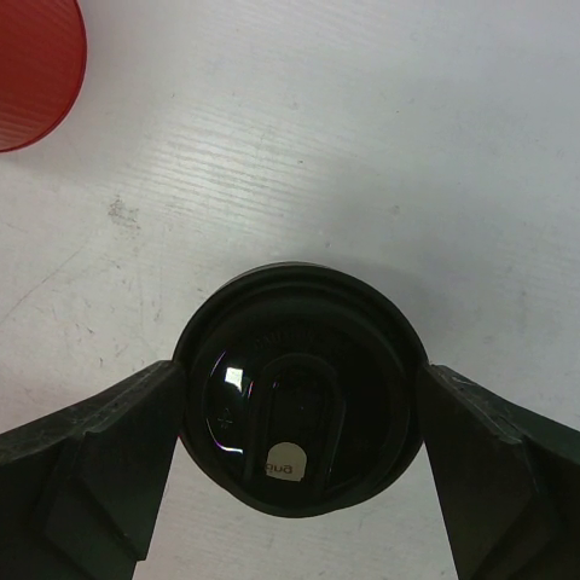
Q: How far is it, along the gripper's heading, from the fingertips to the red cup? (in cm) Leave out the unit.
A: 10.2
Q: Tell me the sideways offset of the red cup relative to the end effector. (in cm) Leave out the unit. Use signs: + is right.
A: -11.3
